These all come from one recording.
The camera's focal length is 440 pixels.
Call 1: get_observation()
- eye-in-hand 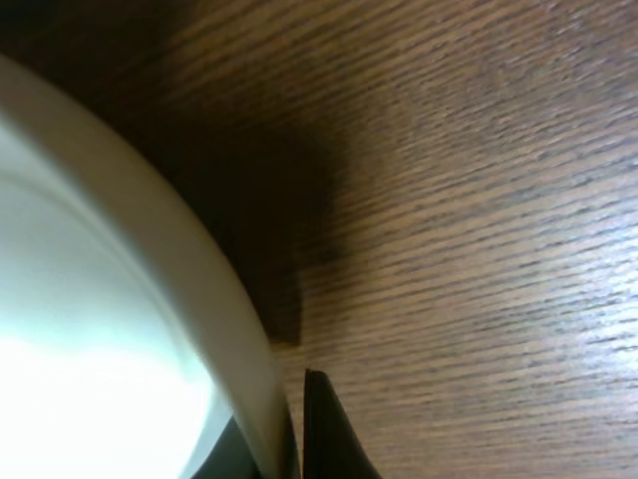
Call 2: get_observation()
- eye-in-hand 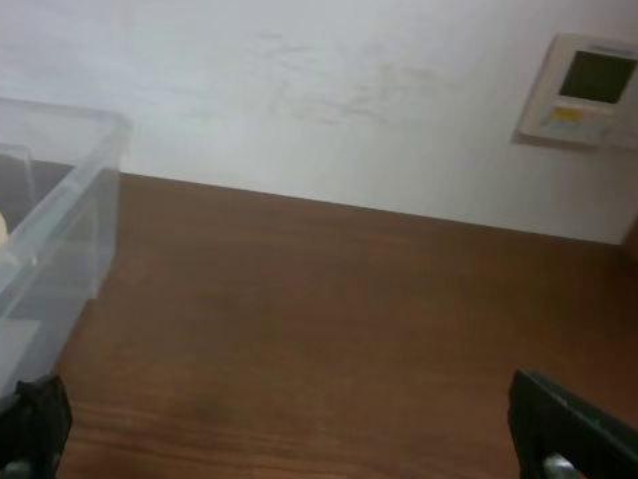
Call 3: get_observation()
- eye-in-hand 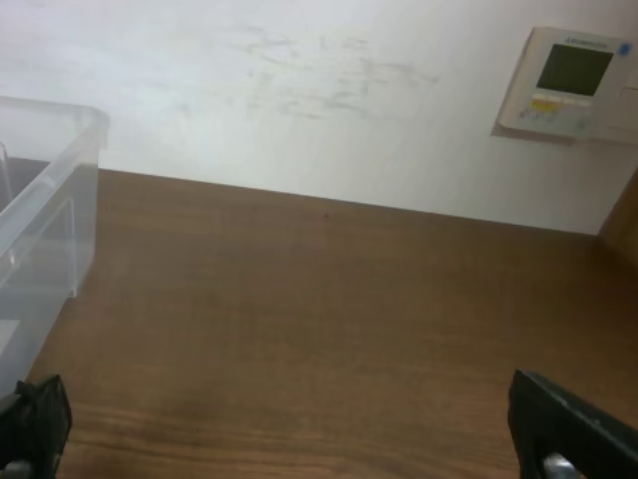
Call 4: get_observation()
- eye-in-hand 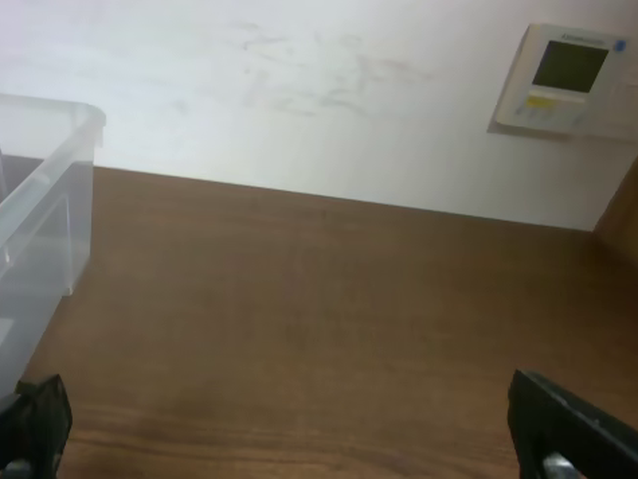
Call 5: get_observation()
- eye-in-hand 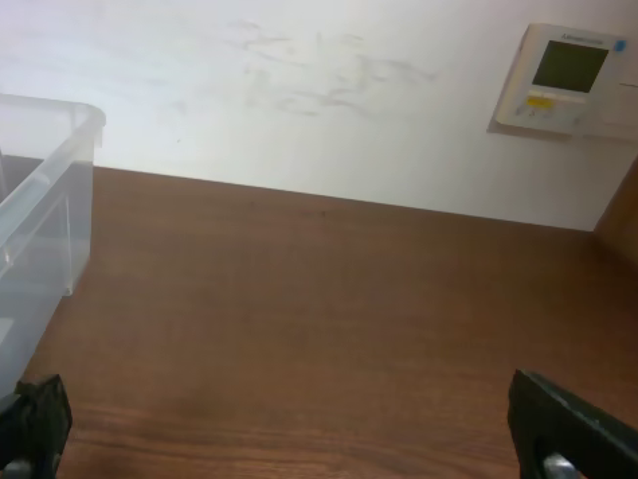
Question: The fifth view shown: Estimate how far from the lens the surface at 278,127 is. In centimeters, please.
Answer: 57.7 centimeters.

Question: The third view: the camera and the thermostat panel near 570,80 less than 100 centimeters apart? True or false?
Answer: True.

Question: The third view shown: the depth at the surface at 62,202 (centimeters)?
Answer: 27.6 centimeters.

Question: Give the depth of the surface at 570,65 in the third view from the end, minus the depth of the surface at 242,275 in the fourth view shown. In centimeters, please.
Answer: 13.8 centimeters.

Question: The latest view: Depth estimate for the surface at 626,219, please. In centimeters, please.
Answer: 66.9 centimeters.

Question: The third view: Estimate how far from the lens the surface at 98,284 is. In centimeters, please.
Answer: 37.3 centimeters.

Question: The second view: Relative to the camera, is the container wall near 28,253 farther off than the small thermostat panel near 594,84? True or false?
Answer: False.

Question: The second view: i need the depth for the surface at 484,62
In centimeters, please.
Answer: 55.1 centimeters.

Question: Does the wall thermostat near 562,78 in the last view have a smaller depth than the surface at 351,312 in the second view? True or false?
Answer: False.

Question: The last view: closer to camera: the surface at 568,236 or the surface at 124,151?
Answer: The surface at 124,151.

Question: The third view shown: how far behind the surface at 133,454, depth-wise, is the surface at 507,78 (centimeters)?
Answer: 32.3 centimeters.

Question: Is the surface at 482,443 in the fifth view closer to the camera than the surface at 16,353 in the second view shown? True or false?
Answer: False.

